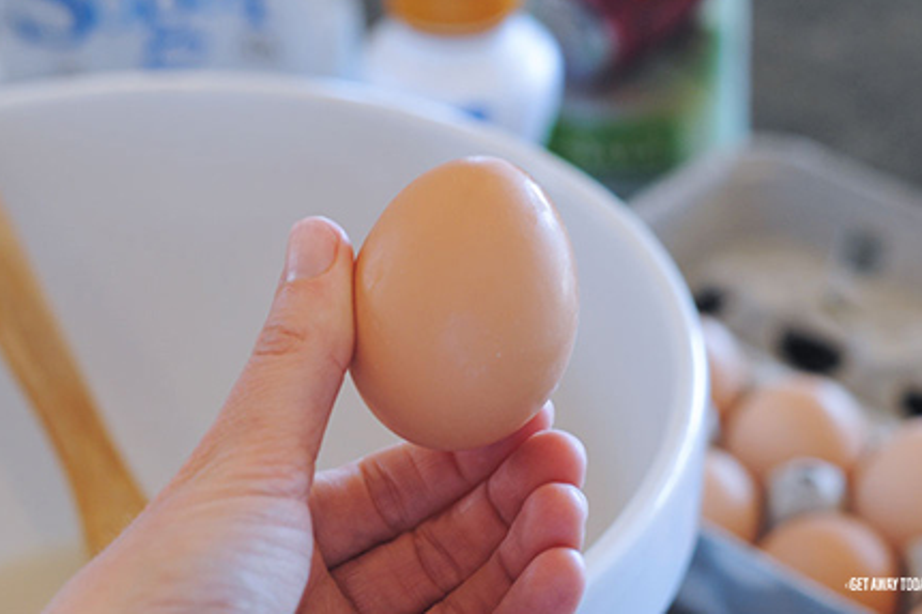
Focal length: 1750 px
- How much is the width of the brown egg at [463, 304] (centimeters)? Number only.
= 4.5
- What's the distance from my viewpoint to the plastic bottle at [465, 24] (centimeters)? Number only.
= 56.9
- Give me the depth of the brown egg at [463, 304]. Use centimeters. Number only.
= 34.8
